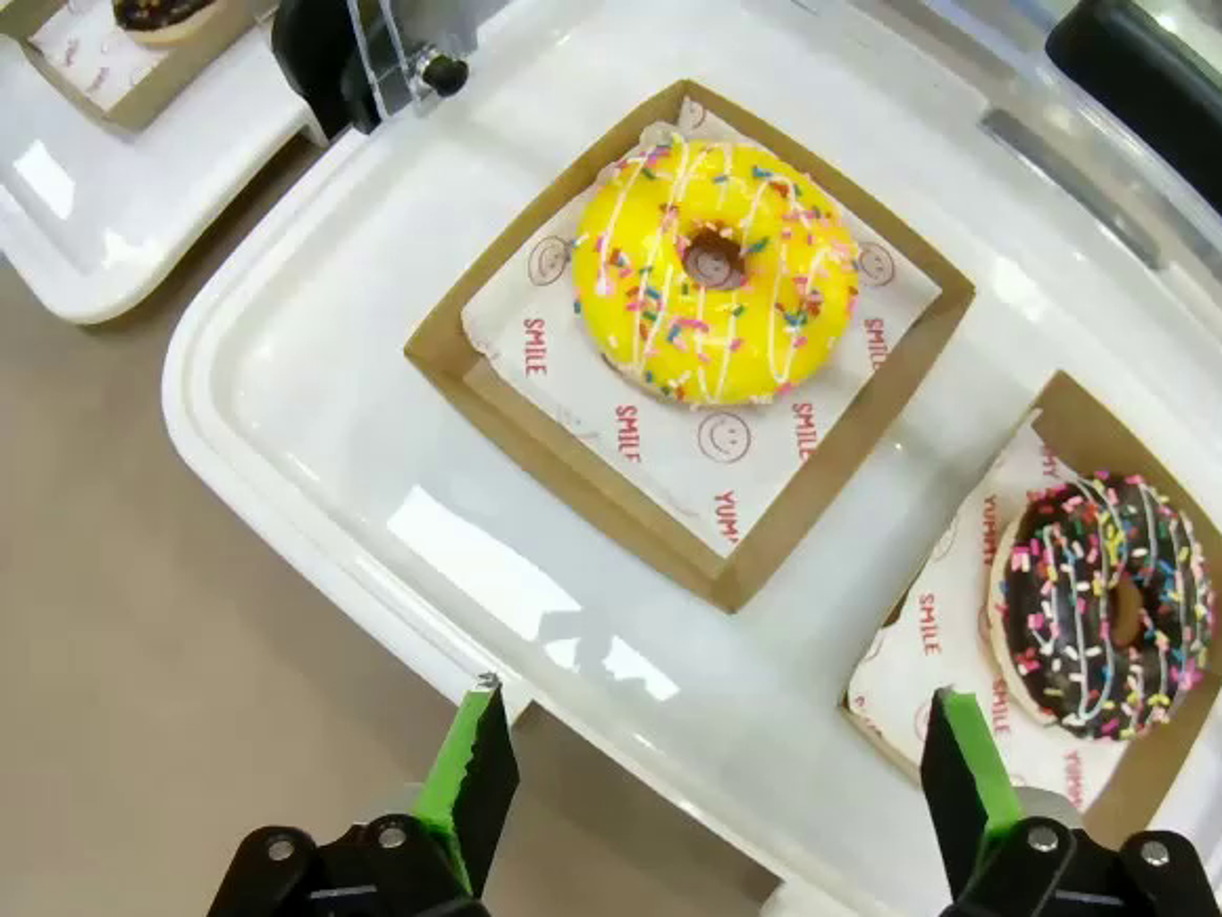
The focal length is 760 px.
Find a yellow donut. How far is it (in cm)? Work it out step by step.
Location: (722, 209)
Edge pixels: (594, 195), (829, 352)
Size in the image = sqrt((829 - 594)^2 + (352 - 195)^2) = 283 px
True size ≈ 9.1 cm
Depth = focal length * true size / size in the image = 760 * 9.1 / 283 = 24.4 cm
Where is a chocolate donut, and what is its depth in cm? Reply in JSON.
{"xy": [1096, 535], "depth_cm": 22.5}
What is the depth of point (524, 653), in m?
0.236
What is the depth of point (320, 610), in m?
0.240
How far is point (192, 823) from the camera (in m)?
0.224
